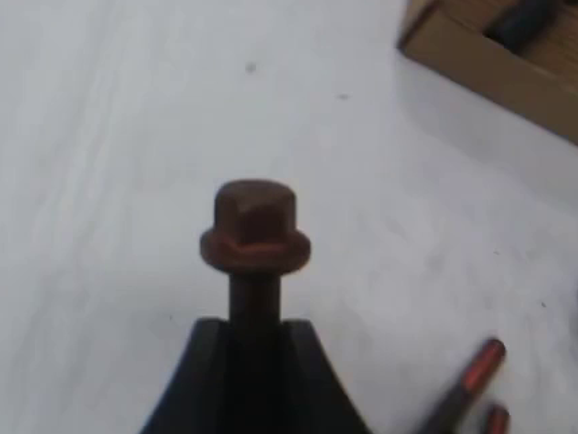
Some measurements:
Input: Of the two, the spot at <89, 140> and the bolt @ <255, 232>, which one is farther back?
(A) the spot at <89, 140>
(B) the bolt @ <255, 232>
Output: A
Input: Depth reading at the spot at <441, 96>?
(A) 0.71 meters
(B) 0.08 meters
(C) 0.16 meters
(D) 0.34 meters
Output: D
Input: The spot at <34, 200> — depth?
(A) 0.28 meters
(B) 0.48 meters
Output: A
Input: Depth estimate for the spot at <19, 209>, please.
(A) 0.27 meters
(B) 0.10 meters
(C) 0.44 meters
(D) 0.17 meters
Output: A
